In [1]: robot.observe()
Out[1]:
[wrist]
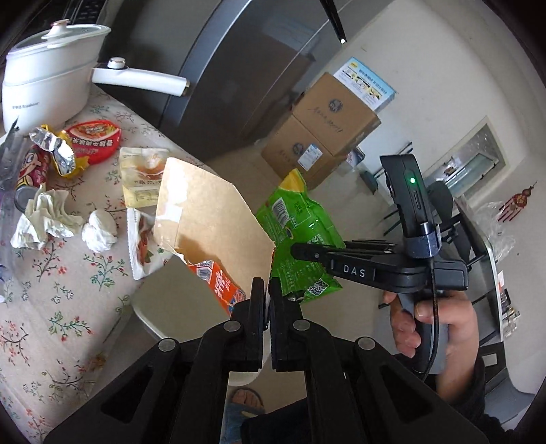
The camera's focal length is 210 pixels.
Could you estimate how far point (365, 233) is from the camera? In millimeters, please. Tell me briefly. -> The depth is 1505 millimeters.
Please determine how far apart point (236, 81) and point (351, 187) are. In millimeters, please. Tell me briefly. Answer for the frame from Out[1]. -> Somewhere around 1686 millimeters.
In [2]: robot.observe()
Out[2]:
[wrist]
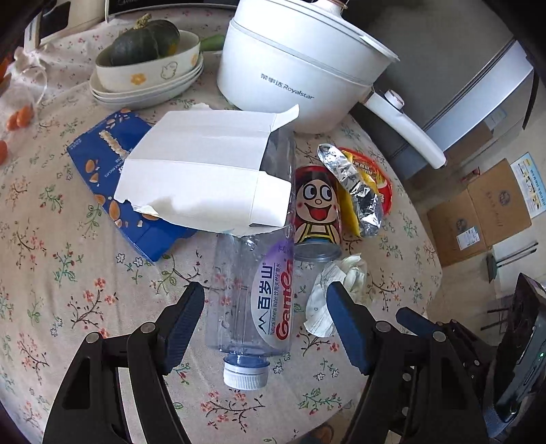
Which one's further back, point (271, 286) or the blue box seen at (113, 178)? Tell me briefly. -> The blue box seen at (113, 178) is further away.
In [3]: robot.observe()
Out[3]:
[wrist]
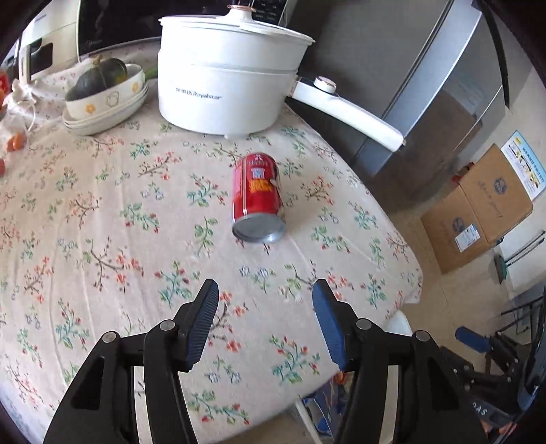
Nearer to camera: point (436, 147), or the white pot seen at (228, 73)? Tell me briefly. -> The nearer one is the white pot seen at (228, 73).
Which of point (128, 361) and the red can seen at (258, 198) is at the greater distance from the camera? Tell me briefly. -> I'd go with the red can seen at (258, 198).
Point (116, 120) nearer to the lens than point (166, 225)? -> no
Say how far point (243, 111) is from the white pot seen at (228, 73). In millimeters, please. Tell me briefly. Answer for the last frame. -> Looks like 64 millimeters.
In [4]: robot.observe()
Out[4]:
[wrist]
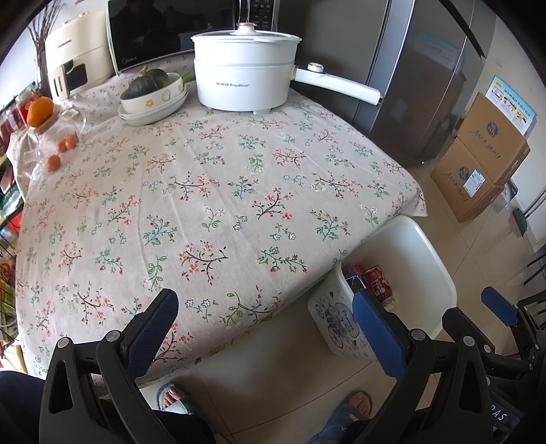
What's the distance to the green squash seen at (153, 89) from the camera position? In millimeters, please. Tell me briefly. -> Around 319 millimeters.
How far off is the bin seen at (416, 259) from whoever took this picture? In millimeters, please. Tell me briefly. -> 358 millimeters or so.
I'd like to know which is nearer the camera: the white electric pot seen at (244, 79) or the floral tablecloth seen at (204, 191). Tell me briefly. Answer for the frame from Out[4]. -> Looks like the floral tablecloth.
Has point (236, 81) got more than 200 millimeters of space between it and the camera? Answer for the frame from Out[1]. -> yes
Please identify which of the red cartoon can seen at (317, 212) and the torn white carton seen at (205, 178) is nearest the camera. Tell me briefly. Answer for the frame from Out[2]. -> Closer: the torn white carton
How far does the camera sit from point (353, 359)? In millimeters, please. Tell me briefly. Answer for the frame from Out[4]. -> That's 439 millimeters.
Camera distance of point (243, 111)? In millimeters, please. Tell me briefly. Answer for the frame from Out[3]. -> Maybe 251 millimeters.
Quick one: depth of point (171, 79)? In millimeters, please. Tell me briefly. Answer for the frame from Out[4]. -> Estimated at 355 millimeters.
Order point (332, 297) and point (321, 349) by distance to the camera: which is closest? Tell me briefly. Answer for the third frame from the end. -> The nearer one is point (332, 297).
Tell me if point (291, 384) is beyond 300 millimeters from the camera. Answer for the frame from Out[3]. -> no
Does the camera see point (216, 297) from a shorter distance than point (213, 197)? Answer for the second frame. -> no
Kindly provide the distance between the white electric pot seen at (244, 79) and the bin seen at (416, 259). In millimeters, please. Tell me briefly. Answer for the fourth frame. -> About 498 millimeters, straight-line.
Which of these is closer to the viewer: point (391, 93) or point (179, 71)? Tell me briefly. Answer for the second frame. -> Point (179, 71), by the look of it.
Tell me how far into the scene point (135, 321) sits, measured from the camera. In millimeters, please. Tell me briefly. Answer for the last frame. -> 73 millimeters or so.
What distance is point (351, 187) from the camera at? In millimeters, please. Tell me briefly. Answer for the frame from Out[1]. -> It's about 1903 millimeters away.
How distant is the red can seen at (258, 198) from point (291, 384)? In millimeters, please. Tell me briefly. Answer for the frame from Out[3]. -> 171 millimeters or so.
